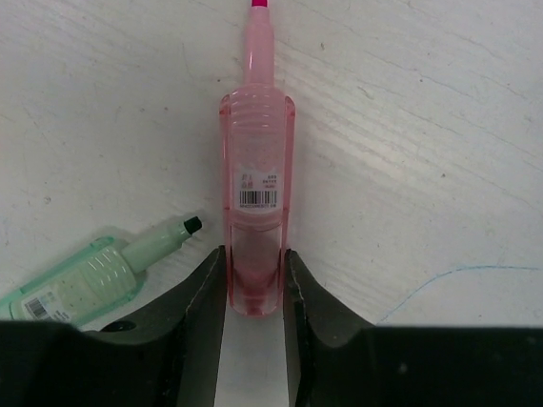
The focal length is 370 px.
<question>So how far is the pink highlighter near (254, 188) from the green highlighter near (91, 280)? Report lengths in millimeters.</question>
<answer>70 millimeters</answer>
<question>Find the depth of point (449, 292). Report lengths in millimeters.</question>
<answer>154 millimeters</answer>
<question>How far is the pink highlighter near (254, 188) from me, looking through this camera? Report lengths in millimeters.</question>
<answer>131 millimeters</answer>
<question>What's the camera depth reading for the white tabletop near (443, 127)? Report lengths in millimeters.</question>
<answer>142 millimeters</answer>
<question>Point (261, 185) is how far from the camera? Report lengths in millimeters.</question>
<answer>130 millimeters</answer>
